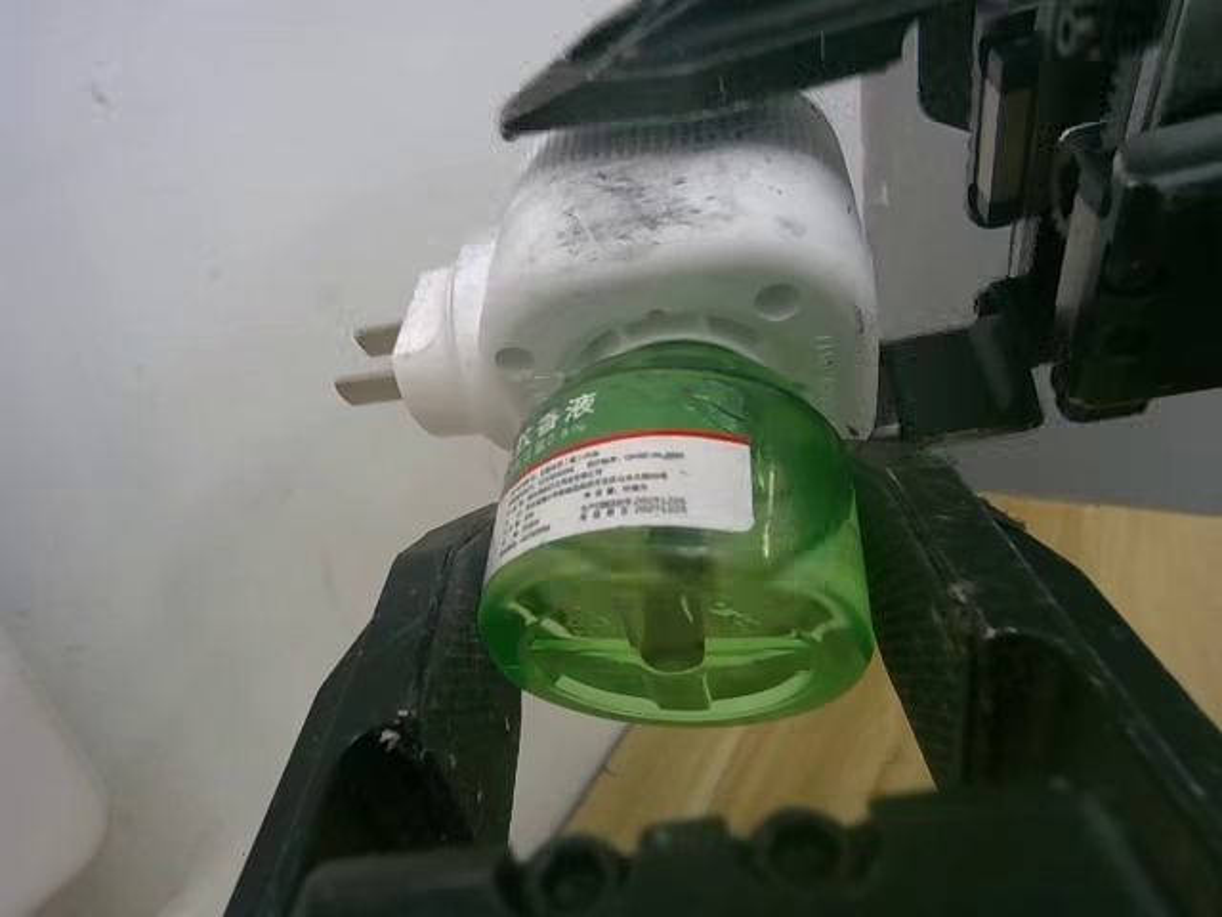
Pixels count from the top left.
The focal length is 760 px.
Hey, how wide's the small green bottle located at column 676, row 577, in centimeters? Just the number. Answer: 3.6
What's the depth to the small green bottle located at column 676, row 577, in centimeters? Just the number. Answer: 6.6
